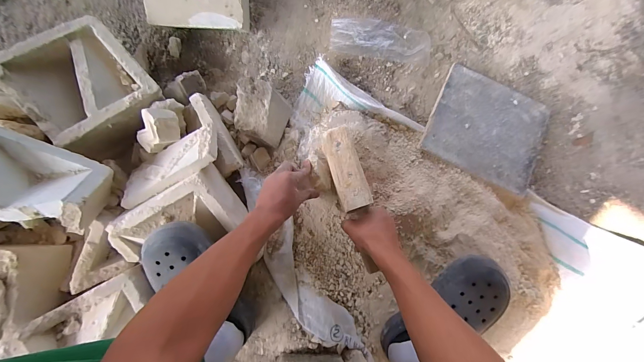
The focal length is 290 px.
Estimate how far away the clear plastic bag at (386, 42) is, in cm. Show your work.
Edges: (330, 32), (430, 48)
Real span ≈ 24.6 cm
Apparent span = √((430 − 330)² + (48 − 32)²) = 101 px
Distance from the camera = focal length × real span / apparent span = 290 × 24.6 / 101 = 70.6 cm
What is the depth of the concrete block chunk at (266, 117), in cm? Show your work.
Edges: (263, 80), (263, 144)
Real span ≈ 13.6 cm
Apparent span = 144 − 80 = 64 px
Distance from the camera = focal length × real span / apparent span = 290 × 13.6 / 64 = 61.6 cm
